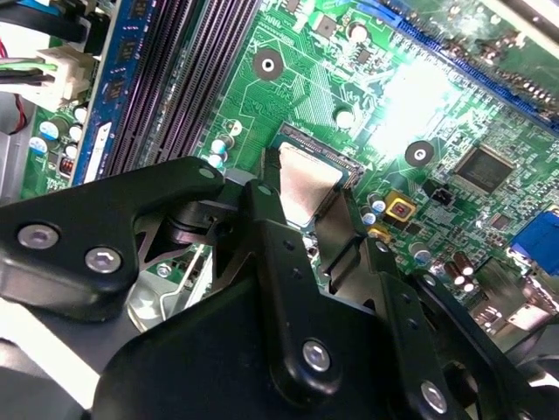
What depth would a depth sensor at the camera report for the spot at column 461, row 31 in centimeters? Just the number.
8.9
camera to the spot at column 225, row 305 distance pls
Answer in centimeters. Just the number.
7.3
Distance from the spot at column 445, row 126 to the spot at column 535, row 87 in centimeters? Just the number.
4.9
